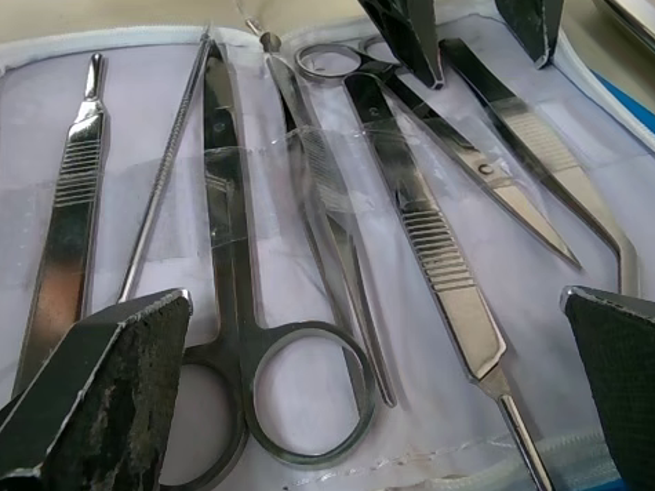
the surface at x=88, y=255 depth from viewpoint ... 11.6 cm
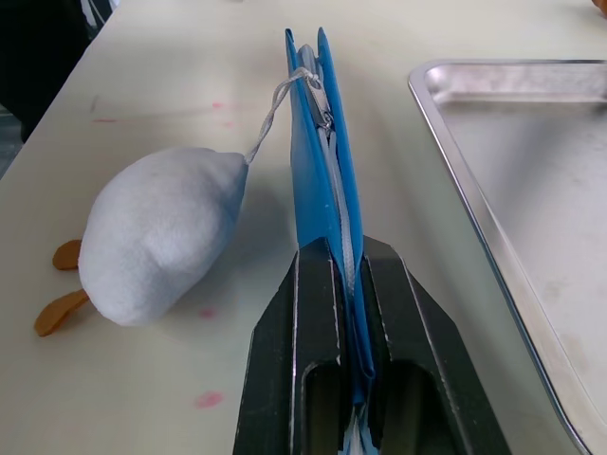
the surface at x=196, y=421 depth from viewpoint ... 13.0 cm
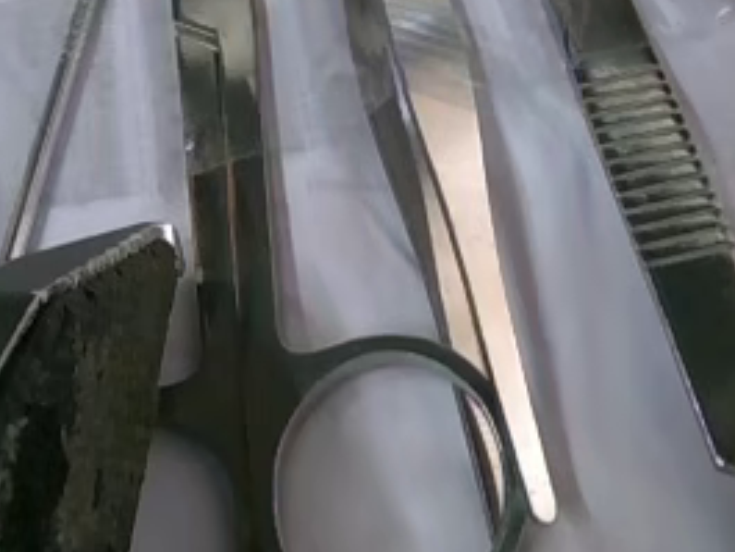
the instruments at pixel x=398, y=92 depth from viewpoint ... 11.3 cm
